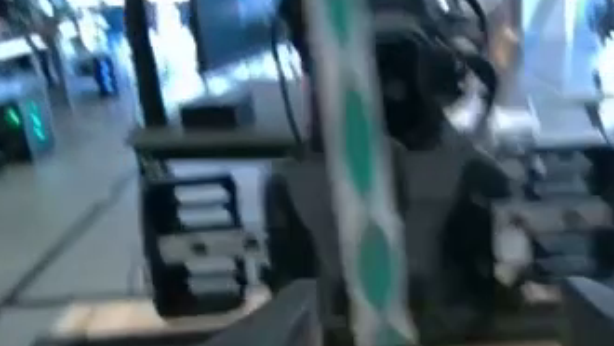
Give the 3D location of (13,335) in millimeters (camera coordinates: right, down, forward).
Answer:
(-1149, 648, 2511)

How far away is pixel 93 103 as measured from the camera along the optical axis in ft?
20.05

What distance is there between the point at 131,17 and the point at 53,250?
7.914ft

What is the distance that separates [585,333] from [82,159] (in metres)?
5.10

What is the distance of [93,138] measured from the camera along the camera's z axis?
5392mm

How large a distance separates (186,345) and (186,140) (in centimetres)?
51.8

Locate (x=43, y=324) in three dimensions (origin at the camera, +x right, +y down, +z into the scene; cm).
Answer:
(-106.3, 62.2, 257.7)

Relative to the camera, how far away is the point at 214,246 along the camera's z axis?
0.25m

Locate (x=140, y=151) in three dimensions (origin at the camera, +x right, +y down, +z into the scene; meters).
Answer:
(-0.315, -0.040, 1.209)

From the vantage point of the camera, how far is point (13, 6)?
5.40 metres

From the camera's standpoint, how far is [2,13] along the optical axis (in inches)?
209.22

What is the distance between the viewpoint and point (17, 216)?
381.4cm

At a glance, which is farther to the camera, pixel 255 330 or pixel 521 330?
pixel 521 330

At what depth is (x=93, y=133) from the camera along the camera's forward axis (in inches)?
219.30

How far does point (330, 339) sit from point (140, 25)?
0.76 metres

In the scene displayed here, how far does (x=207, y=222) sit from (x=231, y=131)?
93.2 centimetres

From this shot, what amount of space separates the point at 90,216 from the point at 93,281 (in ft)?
2.85

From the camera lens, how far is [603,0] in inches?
188.40

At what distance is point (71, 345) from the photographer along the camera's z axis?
749mm
